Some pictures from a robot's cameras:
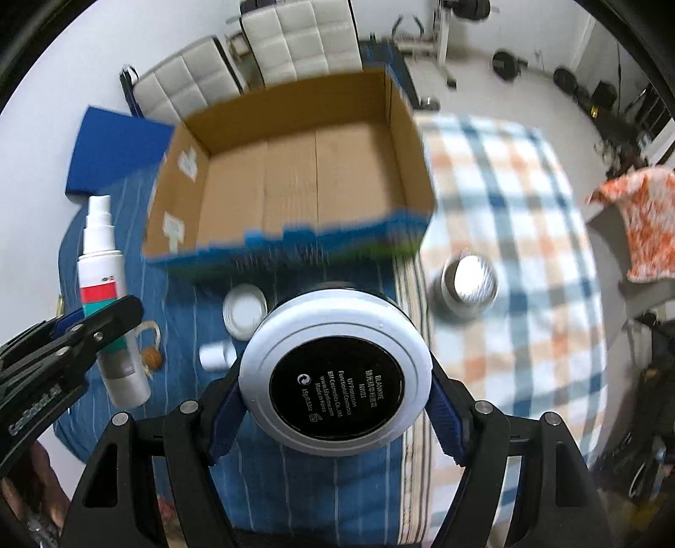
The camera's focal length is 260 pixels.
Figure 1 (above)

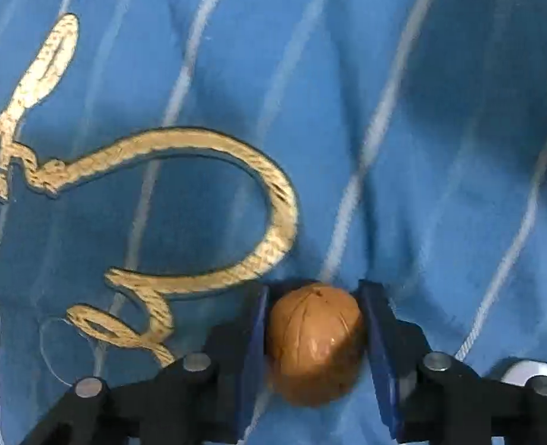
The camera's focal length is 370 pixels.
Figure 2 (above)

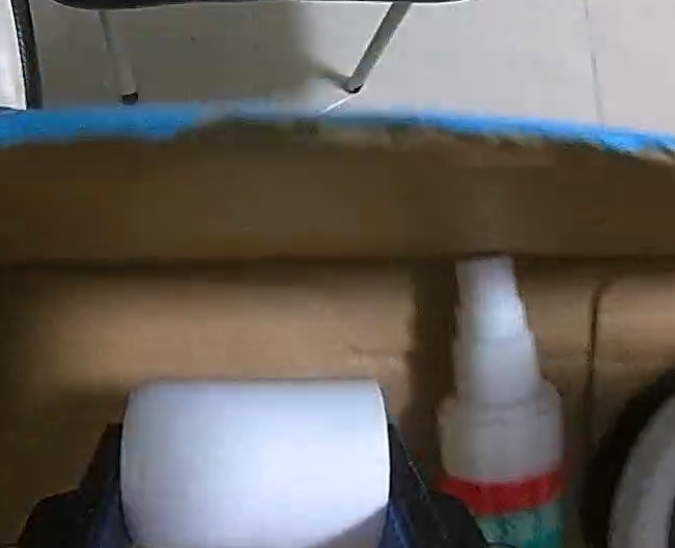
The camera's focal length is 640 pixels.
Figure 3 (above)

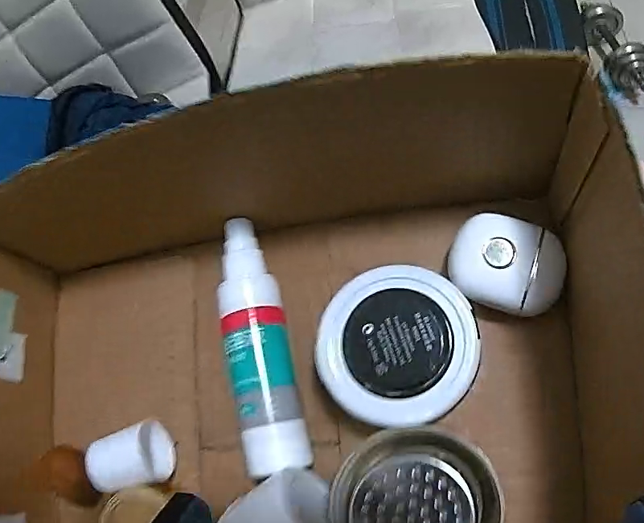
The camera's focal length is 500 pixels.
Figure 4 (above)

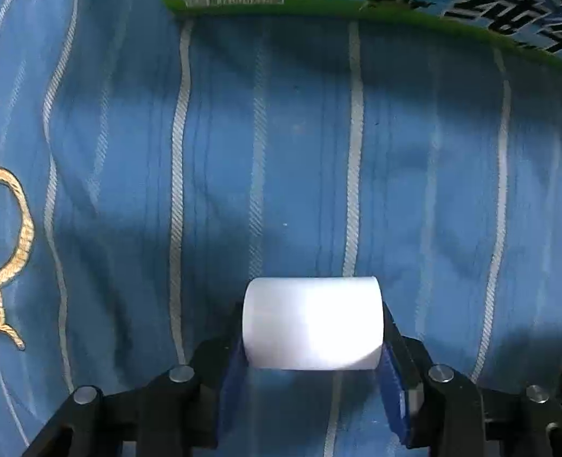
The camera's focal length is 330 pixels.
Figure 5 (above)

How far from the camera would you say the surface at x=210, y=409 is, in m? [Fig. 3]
Around 0.100 m

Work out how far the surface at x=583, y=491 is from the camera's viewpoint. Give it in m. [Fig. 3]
Around 0.184 m

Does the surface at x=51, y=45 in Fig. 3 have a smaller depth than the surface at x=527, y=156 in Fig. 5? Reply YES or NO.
NO

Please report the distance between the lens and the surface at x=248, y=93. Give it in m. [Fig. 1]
Around 0.307 m

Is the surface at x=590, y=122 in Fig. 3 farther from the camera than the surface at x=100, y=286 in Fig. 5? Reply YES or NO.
YES

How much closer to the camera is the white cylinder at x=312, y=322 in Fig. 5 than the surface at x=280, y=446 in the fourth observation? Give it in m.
0.117 m

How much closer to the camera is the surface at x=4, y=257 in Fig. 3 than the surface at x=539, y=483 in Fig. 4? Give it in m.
0.065 m

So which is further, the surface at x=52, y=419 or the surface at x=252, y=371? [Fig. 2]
The surface at x=252, y=371

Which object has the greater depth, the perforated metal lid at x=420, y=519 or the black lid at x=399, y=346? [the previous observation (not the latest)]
The black lid

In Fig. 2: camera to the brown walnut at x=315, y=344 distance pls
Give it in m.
Around 0.101 m

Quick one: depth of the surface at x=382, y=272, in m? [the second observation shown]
Around 0.115 m

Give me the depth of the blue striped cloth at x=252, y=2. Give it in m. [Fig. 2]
Around 0.104 m

